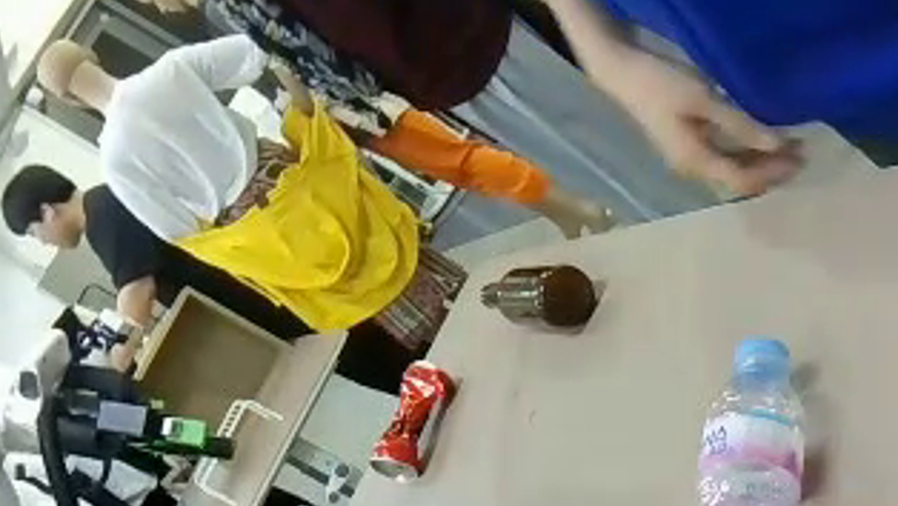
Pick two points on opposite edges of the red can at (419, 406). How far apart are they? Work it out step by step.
True size ≈ 12.3 cm
Opposite edges: (392, 476), (435, 367)
Apparent size = sqrt((435 - 392)^2 + (476 - 367)^2) = 117 px
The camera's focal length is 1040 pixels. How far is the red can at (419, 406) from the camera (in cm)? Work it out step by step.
Depth = focal length * true size / apparent size = 1040 * 12.3 / 117 = 109.3 cm
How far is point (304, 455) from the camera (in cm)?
237.8
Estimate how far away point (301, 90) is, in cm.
253.9
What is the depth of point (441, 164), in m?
3.069
